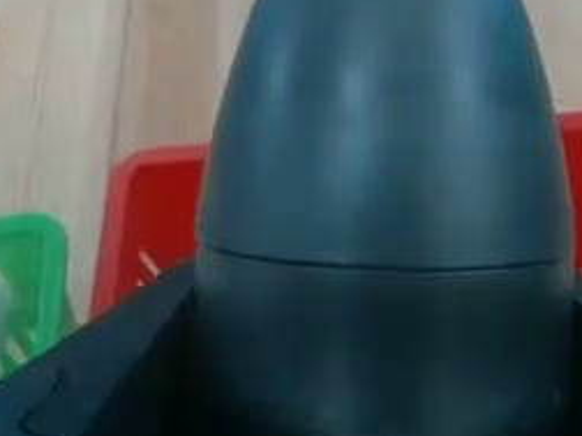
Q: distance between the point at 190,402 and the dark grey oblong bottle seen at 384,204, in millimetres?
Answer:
34
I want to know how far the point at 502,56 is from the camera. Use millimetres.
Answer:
84
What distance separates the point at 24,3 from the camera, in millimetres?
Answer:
290
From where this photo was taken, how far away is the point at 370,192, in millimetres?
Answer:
78
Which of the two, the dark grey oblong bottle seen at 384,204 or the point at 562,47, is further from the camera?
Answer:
point at 562,47
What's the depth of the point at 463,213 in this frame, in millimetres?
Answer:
78
